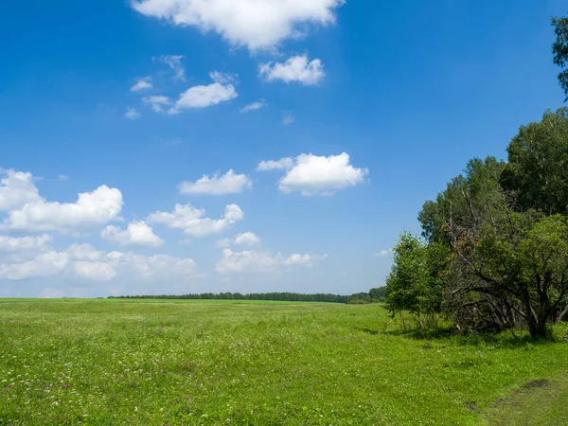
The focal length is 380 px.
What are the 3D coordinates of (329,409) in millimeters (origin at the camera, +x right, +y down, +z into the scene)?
(1805, 7723, 15070)

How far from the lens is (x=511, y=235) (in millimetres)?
28359

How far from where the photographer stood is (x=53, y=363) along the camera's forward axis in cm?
2116

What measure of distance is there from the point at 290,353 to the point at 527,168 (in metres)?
51.5

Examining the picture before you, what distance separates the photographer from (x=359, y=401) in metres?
15.9

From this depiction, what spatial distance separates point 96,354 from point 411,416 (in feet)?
62.2

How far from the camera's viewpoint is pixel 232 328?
40219 mm

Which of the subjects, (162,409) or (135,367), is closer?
(162,409)

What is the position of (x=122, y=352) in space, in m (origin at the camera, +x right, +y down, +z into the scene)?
(-10.42, 9.02, 24.75)

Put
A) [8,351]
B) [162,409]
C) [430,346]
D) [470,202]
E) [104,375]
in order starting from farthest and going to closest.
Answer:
1. [470,202]
2. [430,346]
3. [8,351]
4. [104,375]
5. [162,409]

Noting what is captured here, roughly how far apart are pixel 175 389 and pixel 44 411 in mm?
5355

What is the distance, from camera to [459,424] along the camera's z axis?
45.9 feet

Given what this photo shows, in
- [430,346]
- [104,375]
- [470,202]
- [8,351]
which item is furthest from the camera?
[470,202]

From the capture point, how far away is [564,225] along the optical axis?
27344 millimetres

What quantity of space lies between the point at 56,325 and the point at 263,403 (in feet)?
102

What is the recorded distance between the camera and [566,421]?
1363 cm

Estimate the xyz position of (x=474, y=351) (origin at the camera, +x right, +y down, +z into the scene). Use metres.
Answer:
(12.75, 9.27, 25.62)

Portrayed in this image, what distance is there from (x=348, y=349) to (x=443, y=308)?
1295 centimetres

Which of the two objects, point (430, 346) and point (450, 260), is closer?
point (430, 346)

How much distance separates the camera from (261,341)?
98.3ft

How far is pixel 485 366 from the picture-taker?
21.4 meters

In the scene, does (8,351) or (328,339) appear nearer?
(8,351)

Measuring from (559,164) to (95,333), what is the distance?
194 feet
